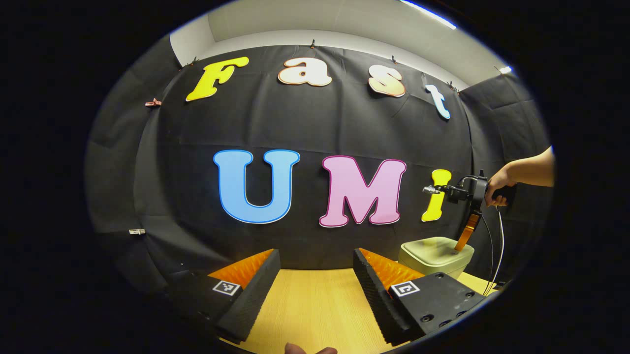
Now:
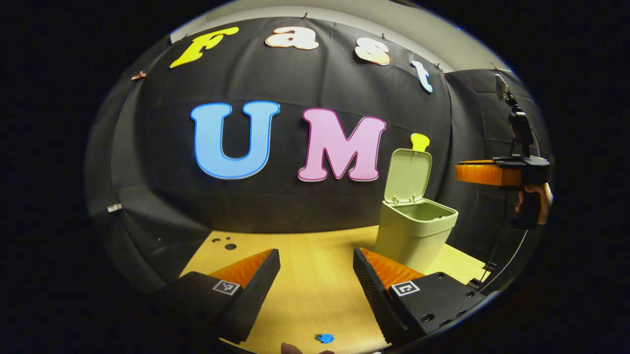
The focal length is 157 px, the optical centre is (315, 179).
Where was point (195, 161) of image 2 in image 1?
[220, 205]
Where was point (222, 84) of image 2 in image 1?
[241, 128]
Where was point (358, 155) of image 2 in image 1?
[379, 200]
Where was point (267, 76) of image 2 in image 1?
[284, 121]
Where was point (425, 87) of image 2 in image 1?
[442, 115]
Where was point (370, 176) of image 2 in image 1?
[391, 219]
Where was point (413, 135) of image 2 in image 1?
[434, 172]
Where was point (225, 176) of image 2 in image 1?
[250, 221]
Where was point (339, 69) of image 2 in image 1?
[355, 107]
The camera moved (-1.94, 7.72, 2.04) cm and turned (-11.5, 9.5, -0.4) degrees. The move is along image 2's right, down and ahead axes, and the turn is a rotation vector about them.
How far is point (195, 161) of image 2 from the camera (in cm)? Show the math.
Match in image 1: (220, 205)
Lens distortion: too large to triangulate
Estimated depth ≈ 45.2 cm
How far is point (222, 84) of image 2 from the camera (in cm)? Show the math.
Match in image 1: (241, 128)
Lens distortion: too large to triangulate
Estimated depth ≈ 39.7 cm
